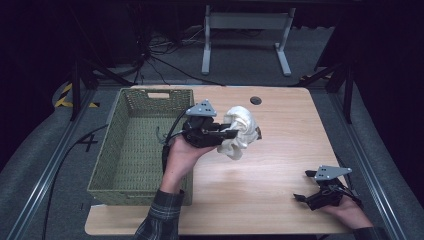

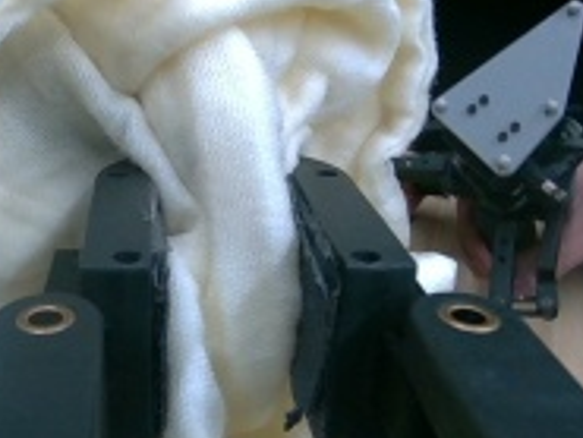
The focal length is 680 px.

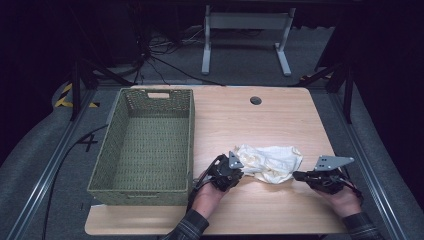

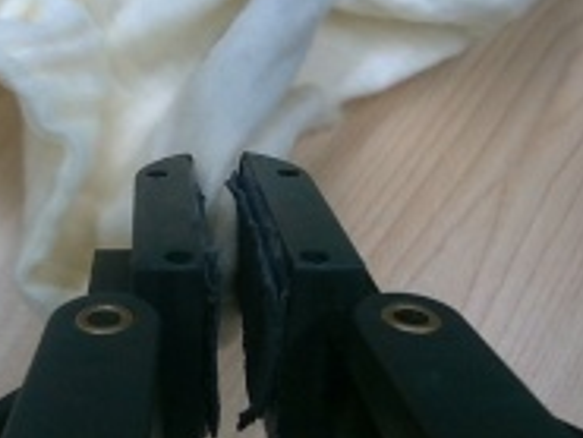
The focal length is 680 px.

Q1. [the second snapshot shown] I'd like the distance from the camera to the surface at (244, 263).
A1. About 9.4 centimetres

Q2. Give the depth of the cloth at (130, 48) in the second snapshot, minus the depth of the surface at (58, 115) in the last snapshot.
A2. -2.1 centimetres

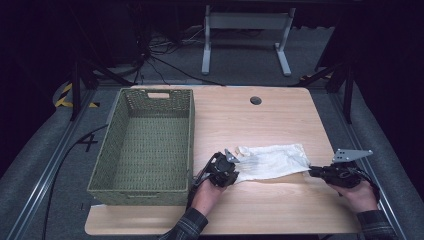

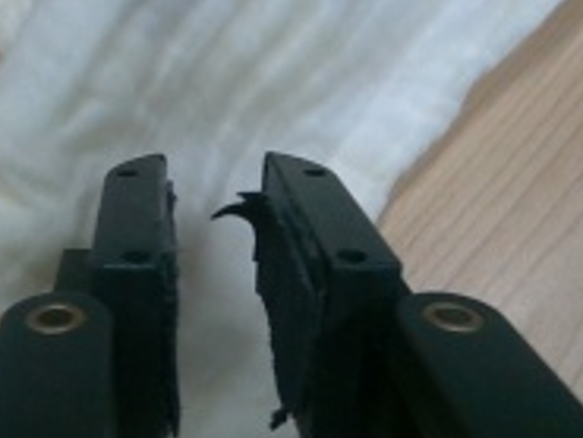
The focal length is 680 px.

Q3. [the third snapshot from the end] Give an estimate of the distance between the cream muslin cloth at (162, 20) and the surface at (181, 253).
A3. About 6.7 centimetres

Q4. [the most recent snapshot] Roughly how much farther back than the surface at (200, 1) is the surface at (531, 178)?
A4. About 3.8 centimetres

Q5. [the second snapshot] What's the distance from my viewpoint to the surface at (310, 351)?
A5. About 9.0 centimetres

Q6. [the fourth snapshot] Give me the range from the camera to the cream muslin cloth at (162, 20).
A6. About 13.3 centimetres

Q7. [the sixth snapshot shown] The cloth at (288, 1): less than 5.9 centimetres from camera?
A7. No

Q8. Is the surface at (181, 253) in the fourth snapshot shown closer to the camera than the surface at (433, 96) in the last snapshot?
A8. Yes

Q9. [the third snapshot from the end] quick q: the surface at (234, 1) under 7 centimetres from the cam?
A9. No

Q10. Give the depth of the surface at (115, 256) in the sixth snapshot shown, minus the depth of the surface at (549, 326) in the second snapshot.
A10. -37.9 centimetres

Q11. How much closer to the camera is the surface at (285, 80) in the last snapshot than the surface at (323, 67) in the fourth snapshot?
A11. 4.5 centimetres

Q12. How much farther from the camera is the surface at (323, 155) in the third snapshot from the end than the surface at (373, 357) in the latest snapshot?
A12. 8.6 centimetres

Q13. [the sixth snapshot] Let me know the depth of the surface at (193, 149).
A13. About 11.4 centimetres

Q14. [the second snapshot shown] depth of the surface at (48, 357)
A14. About 6.5 centimetres

